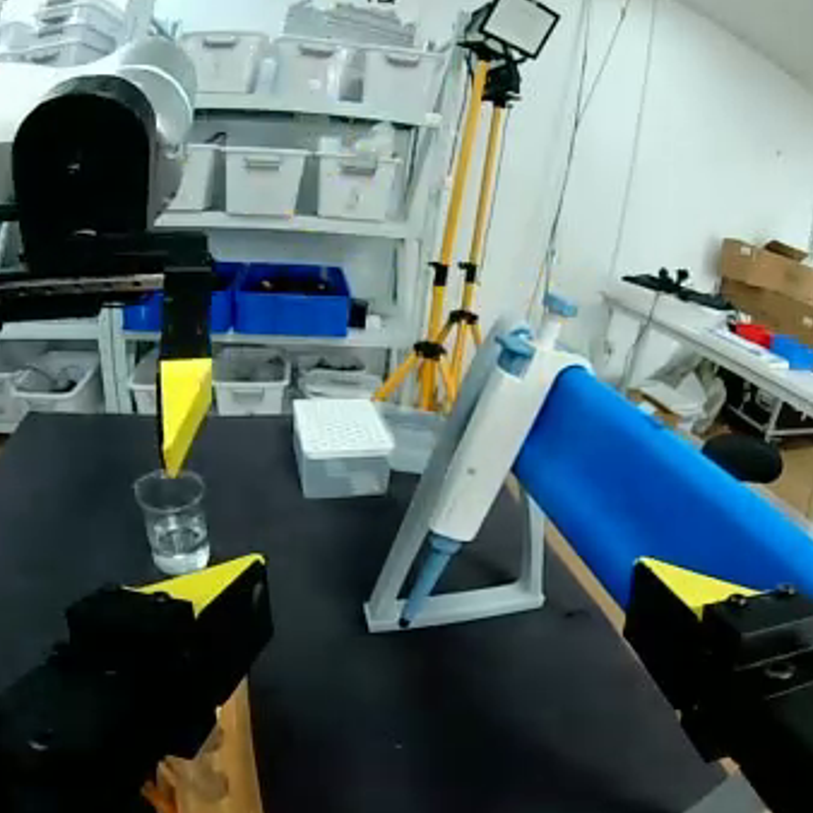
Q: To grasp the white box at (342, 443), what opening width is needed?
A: 10.5 centimetres
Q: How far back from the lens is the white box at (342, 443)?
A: 56.0 centimetres
